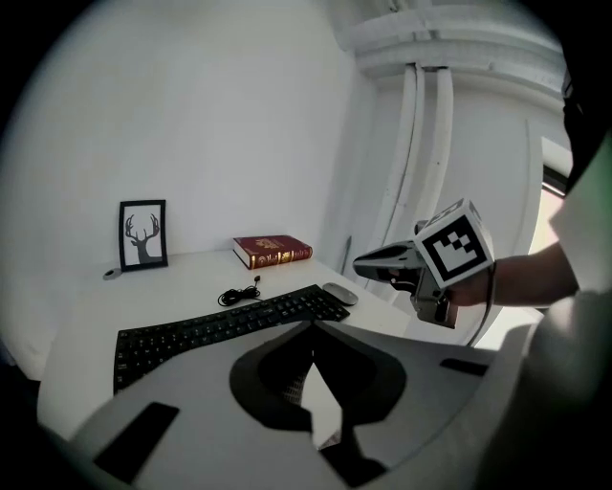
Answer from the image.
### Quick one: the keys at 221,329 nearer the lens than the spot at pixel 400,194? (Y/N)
Y

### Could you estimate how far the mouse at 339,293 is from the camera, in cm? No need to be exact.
38 centimetres

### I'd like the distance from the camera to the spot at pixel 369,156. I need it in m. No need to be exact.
0.87 metres

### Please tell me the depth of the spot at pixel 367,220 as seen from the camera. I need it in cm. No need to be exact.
95 centimetres

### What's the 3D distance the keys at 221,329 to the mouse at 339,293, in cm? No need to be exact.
30 centimetres

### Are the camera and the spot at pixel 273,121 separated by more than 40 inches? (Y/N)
N

